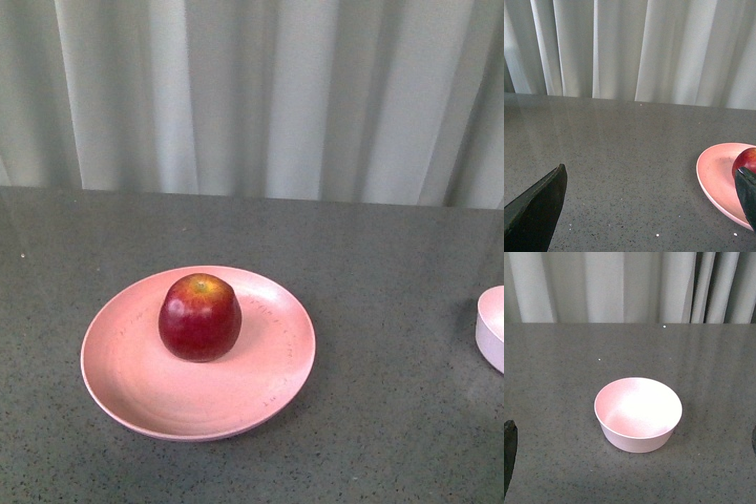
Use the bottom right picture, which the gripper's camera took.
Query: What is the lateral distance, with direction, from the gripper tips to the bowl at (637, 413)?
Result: 3.3 cm right, roughly.
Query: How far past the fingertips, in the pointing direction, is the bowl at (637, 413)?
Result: 27.4 cm more.
